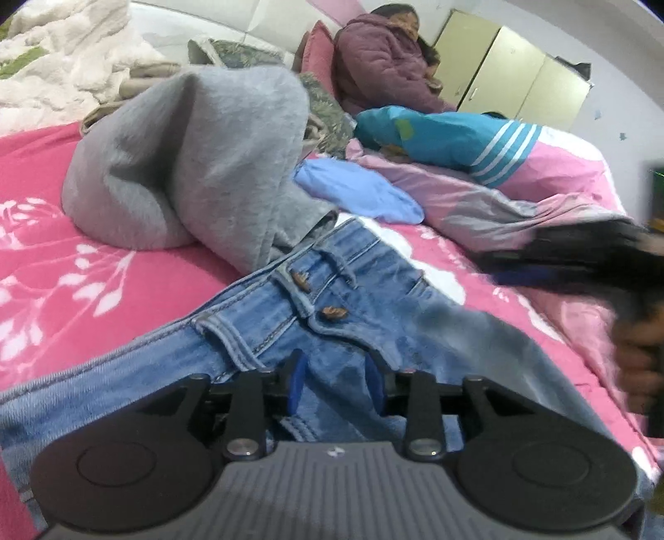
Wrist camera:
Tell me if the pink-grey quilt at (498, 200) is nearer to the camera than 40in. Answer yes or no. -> yes
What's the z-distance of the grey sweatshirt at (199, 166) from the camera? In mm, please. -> 166mm
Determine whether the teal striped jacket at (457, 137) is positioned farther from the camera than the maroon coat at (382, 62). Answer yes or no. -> no
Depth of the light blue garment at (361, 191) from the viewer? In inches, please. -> 16.7in
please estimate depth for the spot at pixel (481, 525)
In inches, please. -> 1.4in
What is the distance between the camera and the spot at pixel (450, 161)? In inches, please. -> 21.6in
